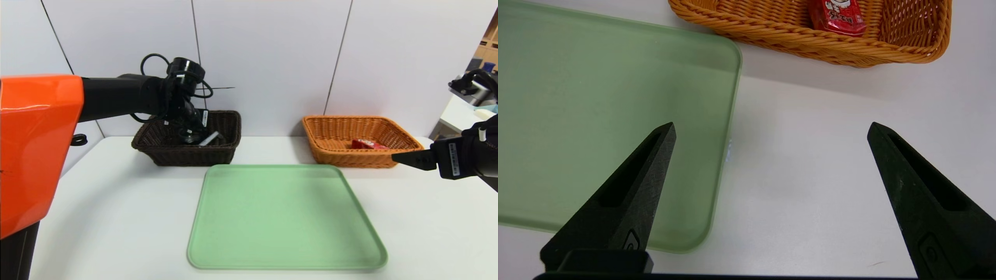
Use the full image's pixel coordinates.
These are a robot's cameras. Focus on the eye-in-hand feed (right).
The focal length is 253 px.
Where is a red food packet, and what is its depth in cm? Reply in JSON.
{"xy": [840, 16], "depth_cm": 28.2}
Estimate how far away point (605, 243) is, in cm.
6.1
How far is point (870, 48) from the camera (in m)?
0.253
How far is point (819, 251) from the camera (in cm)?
29.1
